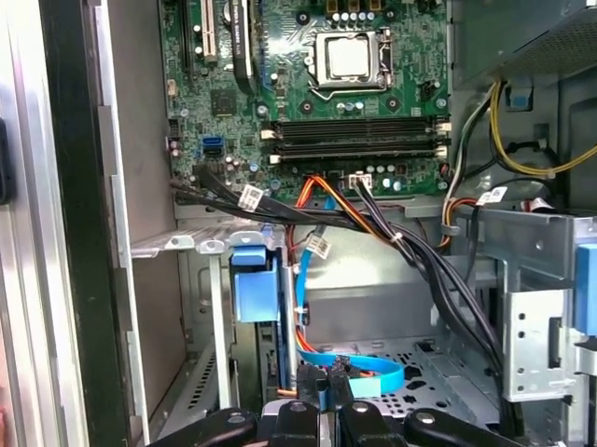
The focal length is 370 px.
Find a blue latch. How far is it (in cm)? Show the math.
Pixel: (254, 272)
Edge pixels: (253, 246), (256, 321)
Apparent size = sqrt((256 - 253)^2 + (321 - 246)^2) = 75 px
Real size: about 4.0 cm
Depth = focal length * real size / apparent size = 370 * 4.0 / 75 = 19.7 cm
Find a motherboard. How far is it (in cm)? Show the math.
Pixel: (286, 90)
Edge pixels: (167, 100), (447, 100)
Apparent size = 447 - 167 = 280 px
Real size: about 24.2 cm
Depth = focal length * real size / apparent size = 370 * 24.2 / 280 = 32.0 cm
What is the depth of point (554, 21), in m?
0.20
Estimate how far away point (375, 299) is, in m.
0.36
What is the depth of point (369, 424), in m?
0.10
